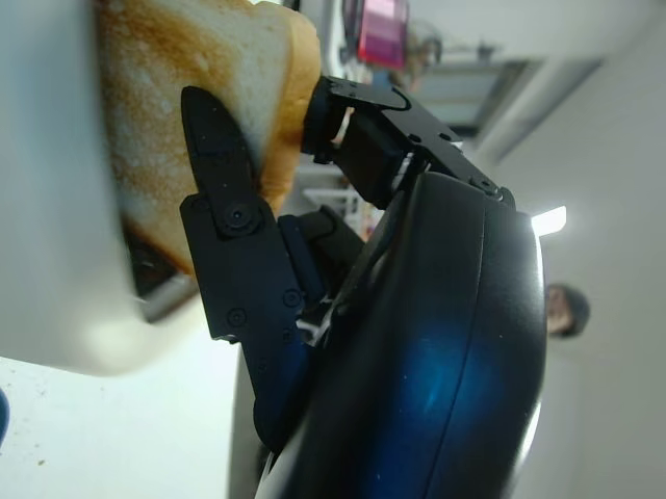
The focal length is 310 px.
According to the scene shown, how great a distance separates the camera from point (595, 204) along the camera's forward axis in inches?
101.03

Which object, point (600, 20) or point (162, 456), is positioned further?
point (600, 20)

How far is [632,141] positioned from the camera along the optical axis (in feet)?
7.730

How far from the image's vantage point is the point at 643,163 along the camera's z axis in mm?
2236

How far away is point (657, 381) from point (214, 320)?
9.467 ft

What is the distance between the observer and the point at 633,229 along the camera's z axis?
7.295 ft

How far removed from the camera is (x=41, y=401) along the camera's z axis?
22.9cm

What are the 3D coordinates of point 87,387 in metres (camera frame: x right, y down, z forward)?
(-0.207, 0.124, 0.271)

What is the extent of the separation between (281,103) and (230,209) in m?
0.040

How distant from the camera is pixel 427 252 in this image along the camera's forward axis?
2.43 inches

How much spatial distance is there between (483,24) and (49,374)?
3.539m

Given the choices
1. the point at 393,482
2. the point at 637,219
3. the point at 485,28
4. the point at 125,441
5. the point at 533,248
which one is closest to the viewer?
the point at 393,482

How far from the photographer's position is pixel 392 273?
0.061 metres

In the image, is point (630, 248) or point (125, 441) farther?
point (630, 248)

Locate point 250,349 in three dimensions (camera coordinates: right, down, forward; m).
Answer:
(-0.017, 0.024, 0.071)

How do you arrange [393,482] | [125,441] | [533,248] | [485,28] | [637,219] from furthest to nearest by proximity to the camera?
[485,28]
[637,219]
[125,441]
[533,248]
[393,482]

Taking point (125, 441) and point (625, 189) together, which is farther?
point (625, 189)

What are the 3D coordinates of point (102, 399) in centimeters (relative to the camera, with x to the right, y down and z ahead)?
(-20.6, 14.3, 28.8)

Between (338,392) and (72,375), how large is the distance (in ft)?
0.983

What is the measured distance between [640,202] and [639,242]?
301mm

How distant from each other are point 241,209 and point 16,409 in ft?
0.865

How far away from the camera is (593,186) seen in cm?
261.1

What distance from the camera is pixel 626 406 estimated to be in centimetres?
202.3
